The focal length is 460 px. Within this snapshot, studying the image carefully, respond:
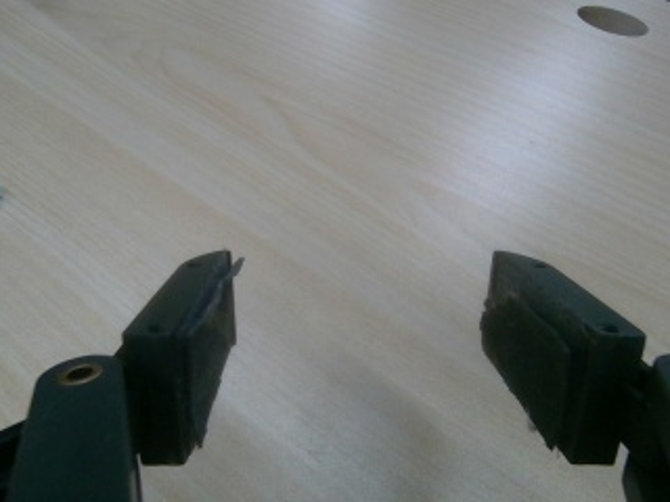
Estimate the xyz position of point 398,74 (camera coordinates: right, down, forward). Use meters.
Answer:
(0.035, -0.097, 0.250)

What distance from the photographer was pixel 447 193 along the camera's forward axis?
0.623 ft

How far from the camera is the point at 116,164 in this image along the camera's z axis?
178mm

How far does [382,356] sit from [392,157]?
0.318 ft

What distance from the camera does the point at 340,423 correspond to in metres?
0.124

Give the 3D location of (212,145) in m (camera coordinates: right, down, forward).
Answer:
(-0.052, -0.045, 0.193)

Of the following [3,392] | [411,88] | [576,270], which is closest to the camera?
[3,392]

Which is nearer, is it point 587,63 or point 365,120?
point 365,120

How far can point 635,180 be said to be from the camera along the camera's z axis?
211 millimetres

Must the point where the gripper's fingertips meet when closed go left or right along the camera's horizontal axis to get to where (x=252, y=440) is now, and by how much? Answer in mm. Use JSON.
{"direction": "left", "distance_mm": 27}

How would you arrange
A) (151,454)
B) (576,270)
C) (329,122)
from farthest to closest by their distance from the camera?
(329,122) > (576,270) > (151,454)

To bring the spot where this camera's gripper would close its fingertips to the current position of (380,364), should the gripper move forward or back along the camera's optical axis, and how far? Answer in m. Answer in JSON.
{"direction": "forward", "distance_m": 0.024}

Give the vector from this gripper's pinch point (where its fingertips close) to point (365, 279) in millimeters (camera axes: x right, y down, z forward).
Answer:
(5, 3, 44)

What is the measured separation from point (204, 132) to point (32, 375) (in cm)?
11.8

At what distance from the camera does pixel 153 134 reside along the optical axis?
193mm

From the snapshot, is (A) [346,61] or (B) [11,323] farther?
(A) [346,61]

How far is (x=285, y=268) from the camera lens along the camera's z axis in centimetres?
15.5

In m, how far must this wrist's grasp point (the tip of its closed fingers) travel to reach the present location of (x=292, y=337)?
0.037

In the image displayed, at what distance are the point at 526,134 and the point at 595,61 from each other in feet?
0.365

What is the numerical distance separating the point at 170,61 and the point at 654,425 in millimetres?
245

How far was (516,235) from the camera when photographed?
17.8 cm

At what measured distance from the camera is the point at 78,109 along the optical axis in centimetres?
19.8

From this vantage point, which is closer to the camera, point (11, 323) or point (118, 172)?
point (11, 323)

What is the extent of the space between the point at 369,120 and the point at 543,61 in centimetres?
13.6

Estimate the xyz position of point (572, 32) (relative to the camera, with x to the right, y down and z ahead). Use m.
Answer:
(0.162, -0.150, 0.315)

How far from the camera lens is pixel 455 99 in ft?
0.784

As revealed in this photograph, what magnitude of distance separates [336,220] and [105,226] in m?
0.083
